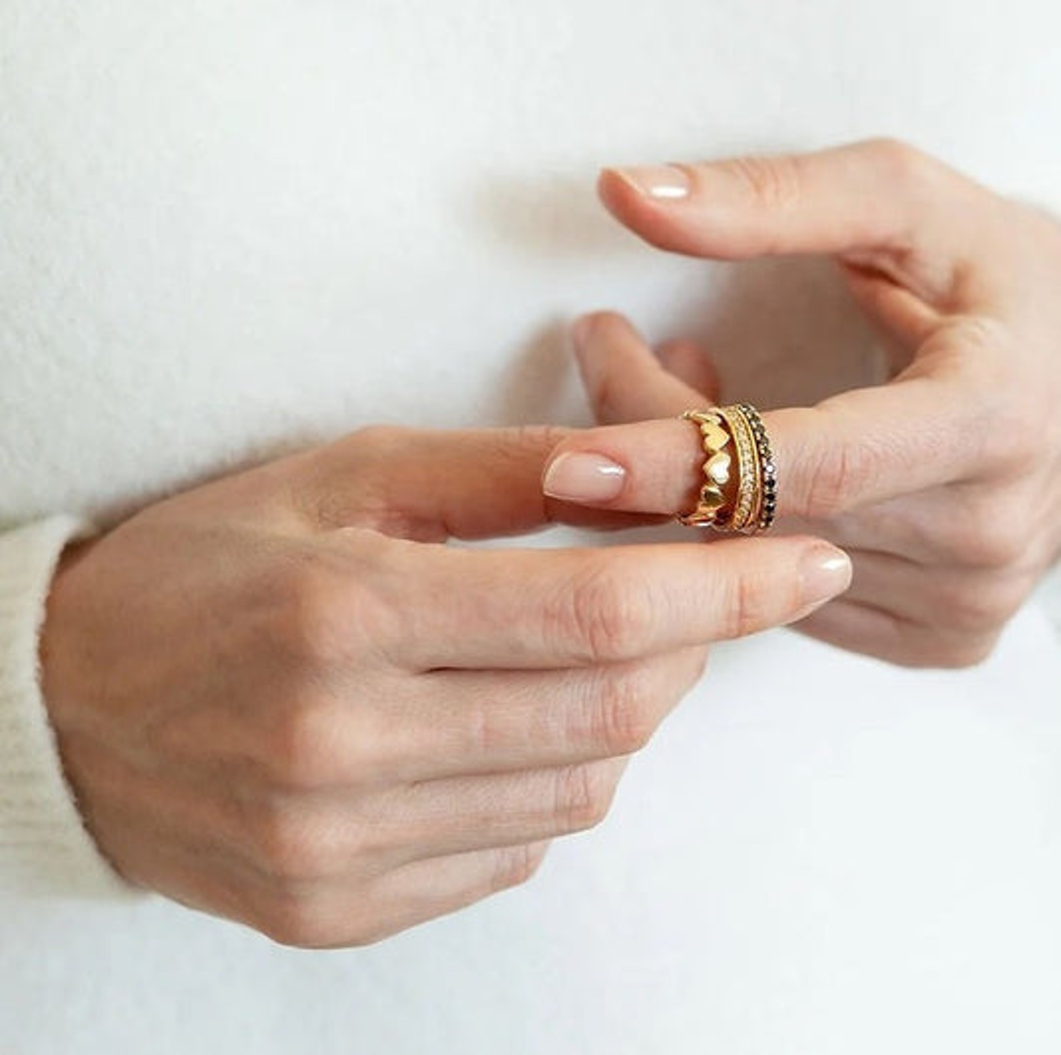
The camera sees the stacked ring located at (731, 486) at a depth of 302 mm.
